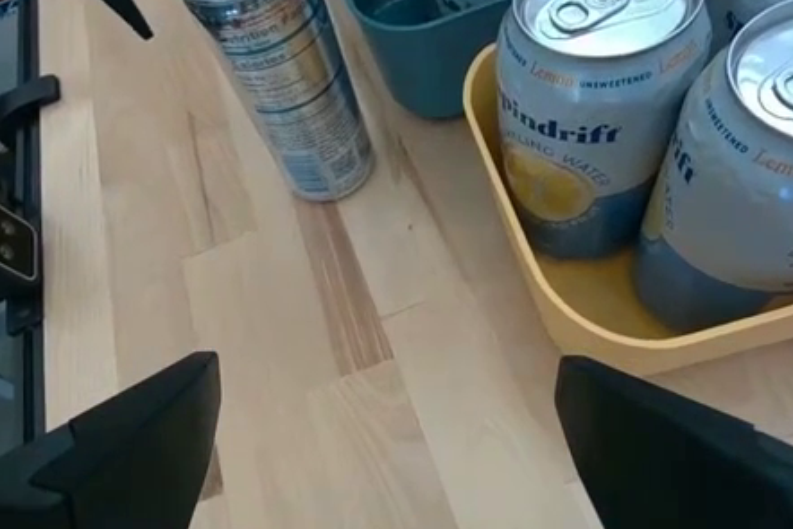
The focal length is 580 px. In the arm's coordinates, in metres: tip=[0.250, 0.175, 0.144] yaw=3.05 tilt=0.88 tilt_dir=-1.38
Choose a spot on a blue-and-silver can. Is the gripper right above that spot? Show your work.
Blue-and-silver can: at (777, 205)
Where the gripper would land: (477, 478)
Gap right in the picture ≈ 0.095 m
Gap up in the picture ≈ 0.052 m
Picture right, in the arm's axes = (cos(yaw), sin(yaw)) = (cos(3.05), sin(3.05)) = (-0.996, 0.091)
Picture up, in the arm's axes = (-sin(yaw), cos(yaw)) = (-0.091, -0.996)
Move = gap right × picture right + gap up × picture up = 0.095 × (-0.996, 0.091) + 0.052 × (-0.091, -0.996) = (-0.099, -0.043) m
Goal = tip + move = (0.250, 0.175) + (-0.099, -0.043) = (0.151, 0.132) m
Length of the move = √((-0.099)² + (-0.043)²) = 0.108 m
Lined up (within 0.02 m)? 0.108 ≥ 0.02, so no
